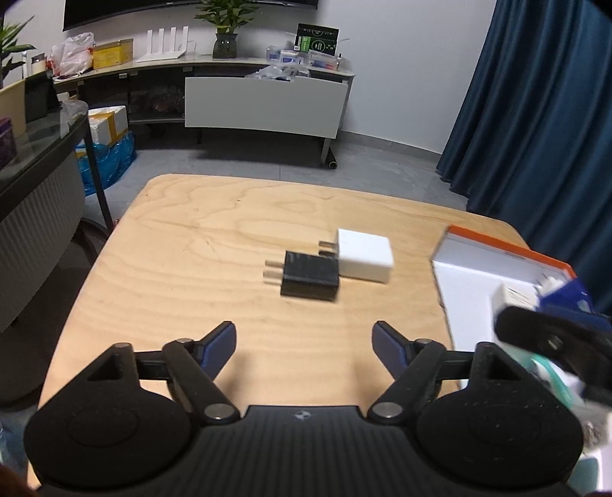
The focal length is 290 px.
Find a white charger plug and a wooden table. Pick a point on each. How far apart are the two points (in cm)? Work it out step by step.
White charger plug: at (365, 255), depth ≈ 23.5 cm
Wooden table: at (191, 249), depth ≈ 24.2 cm
Gap across the image ≈ 15.2 cm
Depth gap = 24.2 - 23.5 = 0.7 cm
Straight-line distance = sqrt(gap across the image^2 + depth gap^2) = sqrt(15.2^2 + 0.7^2) = 15.2 cm
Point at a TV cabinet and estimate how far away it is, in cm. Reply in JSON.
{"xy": [264, 103], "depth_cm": 90.3}
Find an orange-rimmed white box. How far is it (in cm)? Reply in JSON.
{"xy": [509, 250], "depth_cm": 26.4}
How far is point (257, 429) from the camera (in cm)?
5.3
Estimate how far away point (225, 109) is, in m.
0.90
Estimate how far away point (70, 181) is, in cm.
38.5
